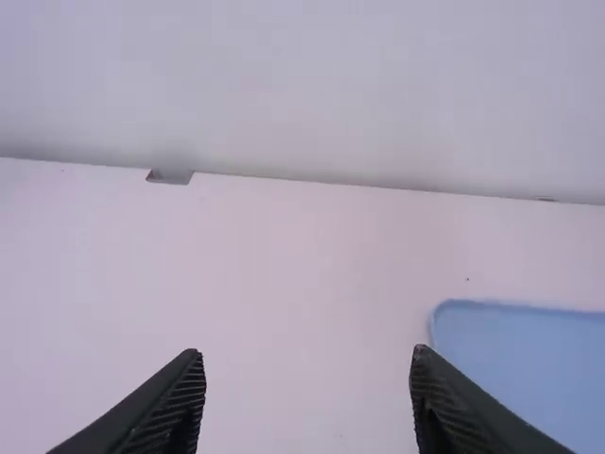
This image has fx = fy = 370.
1. How big is the depth gap between the surface at [254, 155] and the surface at [448, 394]? Tell me briefly.
My estimate is 48.6 cm.
2. How big is the depth gap between the surface at [23, 120] and the surface at [525, 254]? Tell me briefly.
My estimate is 8.1 cm.
3. How big is the depth gap between the surface at [81, 155] and the surface at [351, 275]? Tell me briefly.
My estimate is 15.2 cm.
4. Is the surface at [424, 106] nearer than 60 cm to the camera or not?
Yes.
5. Measure how far the surface at [81, 155] and the surface at [448, 394] are from each other. Tell me briefly.
I get 65.9 cm.
